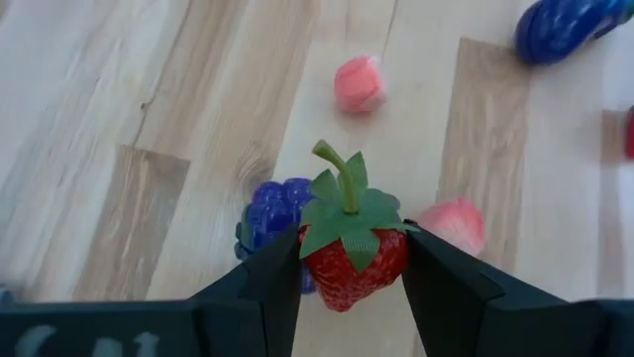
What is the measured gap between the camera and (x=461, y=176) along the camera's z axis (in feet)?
0.574

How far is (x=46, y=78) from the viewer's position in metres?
0.177

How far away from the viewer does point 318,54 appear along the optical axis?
0.620 feet

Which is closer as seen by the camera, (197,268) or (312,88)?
(197,268)

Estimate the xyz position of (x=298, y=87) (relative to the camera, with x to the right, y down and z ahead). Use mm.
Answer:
(-12, -54, 183)

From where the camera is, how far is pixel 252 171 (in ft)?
0.558

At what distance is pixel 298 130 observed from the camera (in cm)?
17.7

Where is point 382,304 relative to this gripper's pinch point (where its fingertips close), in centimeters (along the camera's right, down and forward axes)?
(2.1, 4.1, 4.8)

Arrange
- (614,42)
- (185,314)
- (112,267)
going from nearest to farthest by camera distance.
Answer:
(185,314) < (112,267) < (614,42)

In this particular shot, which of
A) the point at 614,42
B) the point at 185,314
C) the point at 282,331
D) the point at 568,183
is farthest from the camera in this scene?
the point at 614,42

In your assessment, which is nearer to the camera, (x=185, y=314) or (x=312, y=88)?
(x=185, y=314)

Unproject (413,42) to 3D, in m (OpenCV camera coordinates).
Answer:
(0.057, -0.085, 0.194)

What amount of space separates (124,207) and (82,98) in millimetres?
68

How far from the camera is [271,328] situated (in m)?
0.063

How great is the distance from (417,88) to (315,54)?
0.063 meters

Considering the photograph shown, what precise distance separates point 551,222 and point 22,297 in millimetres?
268

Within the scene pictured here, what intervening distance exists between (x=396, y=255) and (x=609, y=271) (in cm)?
15.6

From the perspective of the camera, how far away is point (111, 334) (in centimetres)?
3.6

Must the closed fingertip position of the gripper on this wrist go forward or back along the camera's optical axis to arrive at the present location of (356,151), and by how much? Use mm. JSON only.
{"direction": "forward", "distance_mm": 66}

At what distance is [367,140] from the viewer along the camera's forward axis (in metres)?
0.177

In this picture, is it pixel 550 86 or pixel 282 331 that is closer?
pixel 282 331

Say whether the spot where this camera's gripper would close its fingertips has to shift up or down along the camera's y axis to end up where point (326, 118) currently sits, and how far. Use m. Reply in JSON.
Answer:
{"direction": "up", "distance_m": 0.054}

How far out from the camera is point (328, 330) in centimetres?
15.4

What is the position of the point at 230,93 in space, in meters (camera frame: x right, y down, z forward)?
(-0.050, -0.049, 0.180)

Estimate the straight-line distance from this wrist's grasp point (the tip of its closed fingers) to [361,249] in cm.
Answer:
2.5

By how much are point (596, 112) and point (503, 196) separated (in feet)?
0.271
